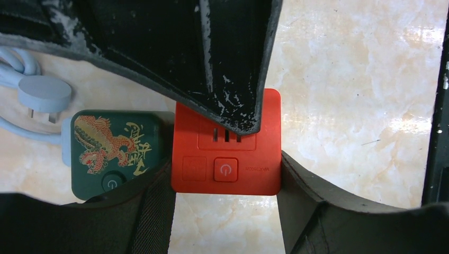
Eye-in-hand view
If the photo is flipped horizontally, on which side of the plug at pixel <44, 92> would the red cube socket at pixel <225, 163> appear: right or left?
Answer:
left
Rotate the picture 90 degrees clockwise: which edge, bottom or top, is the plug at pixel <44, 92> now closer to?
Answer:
top
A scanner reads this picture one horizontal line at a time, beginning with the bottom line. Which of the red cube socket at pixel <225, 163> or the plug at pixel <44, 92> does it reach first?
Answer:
the red cube socket
